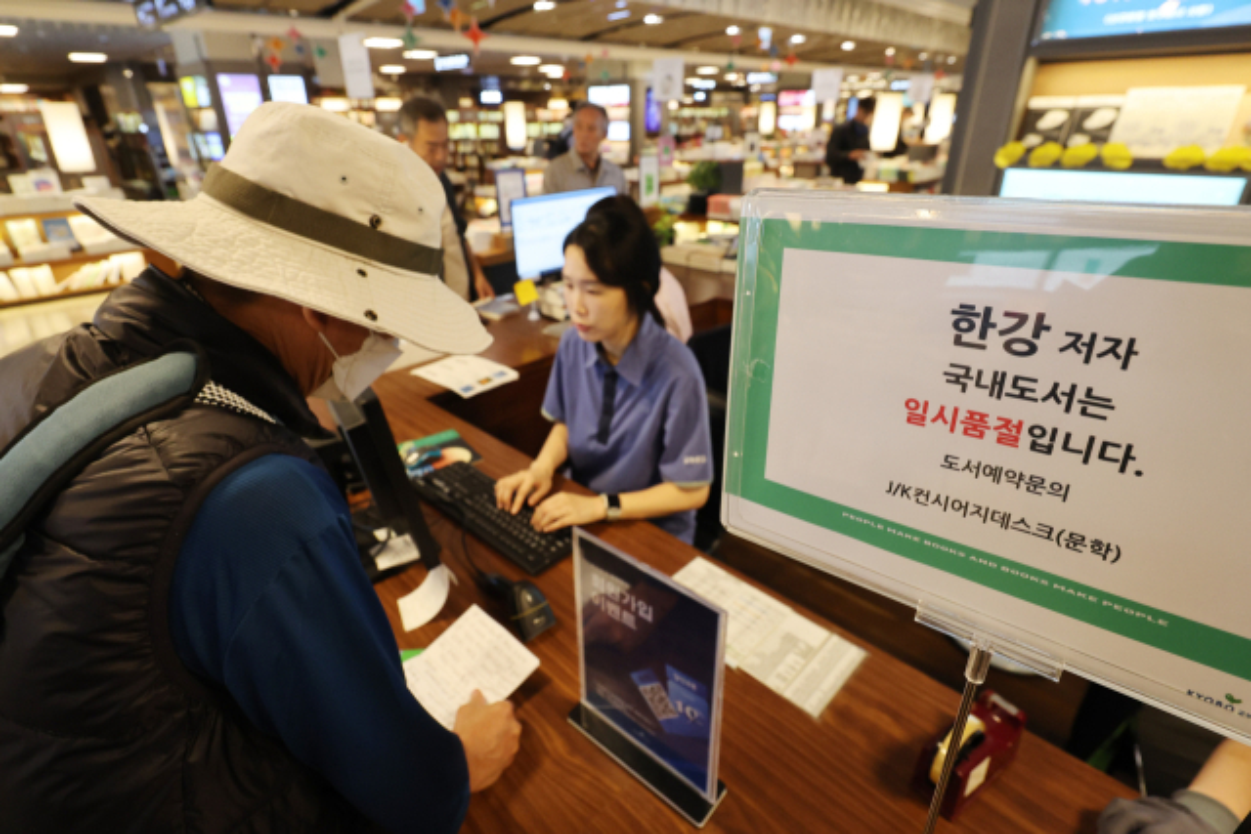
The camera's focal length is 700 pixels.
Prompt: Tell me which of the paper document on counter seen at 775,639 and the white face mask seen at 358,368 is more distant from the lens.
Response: paper document on counter

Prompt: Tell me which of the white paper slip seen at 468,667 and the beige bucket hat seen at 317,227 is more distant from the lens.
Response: white paper slip

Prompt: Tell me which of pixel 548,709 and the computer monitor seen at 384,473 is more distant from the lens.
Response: computer monitor seen at 384,473

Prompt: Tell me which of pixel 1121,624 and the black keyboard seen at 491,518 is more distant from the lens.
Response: black keyboard seen at 491,518

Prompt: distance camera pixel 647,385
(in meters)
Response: 1.123

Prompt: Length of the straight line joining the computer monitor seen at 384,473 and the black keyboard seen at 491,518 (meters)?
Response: 0.186

